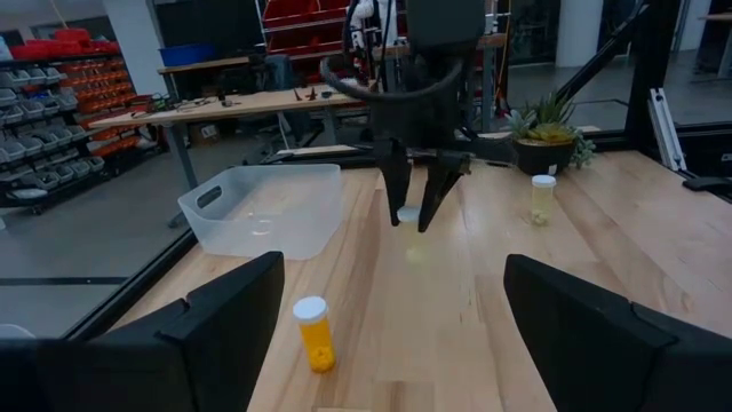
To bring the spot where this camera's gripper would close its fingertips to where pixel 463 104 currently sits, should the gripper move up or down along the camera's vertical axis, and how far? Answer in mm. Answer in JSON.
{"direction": "up", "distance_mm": 118}

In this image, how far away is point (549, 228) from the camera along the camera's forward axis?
469 mm

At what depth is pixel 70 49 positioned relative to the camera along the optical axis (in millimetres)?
3666

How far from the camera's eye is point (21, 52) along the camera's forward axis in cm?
331.3

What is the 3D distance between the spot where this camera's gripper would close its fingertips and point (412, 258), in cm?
33.9

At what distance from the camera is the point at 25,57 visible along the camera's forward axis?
334.1cm

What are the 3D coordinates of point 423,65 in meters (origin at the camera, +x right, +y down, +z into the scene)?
(0.049, -0.129, 0.330)

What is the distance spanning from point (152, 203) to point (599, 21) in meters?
5.57

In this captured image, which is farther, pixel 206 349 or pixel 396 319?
pixel 396 319

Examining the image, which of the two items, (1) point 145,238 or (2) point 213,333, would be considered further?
(1) point 145,238

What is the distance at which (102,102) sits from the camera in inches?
155.52

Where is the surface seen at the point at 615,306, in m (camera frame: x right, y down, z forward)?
(0.049, 0.019, 0.073)

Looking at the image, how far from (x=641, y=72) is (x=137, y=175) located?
4.48 m

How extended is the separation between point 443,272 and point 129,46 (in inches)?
202.56

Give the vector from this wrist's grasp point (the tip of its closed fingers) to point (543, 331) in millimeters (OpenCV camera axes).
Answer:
(32, 10, -21)

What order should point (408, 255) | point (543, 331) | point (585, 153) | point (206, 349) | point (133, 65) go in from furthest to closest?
1. point (133, 65)
2. point (585, 153)
3. point (408, 255)
4. point (543, 331)
5. point (206, 349)

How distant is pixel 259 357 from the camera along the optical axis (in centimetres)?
8.7

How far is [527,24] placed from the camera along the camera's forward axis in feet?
16.39

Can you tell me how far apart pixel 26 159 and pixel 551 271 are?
4.60m

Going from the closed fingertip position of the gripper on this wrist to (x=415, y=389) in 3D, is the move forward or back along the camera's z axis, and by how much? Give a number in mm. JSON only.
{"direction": "forward", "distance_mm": 173}

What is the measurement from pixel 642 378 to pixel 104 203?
4.12 meters

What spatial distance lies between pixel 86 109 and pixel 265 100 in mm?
2637

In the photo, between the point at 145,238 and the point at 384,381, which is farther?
the point at 145,238

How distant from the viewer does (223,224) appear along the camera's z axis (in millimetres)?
483

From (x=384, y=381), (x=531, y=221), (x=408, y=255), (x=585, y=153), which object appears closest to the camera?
(x=384, y=381)

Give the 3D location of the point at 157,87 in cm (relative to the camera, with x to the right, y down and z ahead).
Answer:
(-255.1, -147.2, 442.2)

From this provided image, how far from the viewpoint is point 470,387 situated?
278mm
